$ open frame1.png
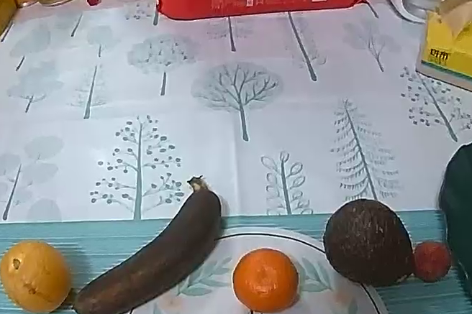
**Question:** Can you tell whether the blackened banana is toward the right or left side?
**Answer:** Left

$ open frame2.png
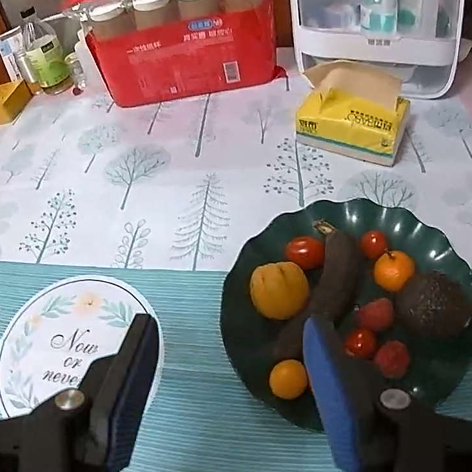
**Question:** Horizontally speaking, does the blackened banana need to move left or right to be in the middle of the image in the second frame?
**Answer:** Left

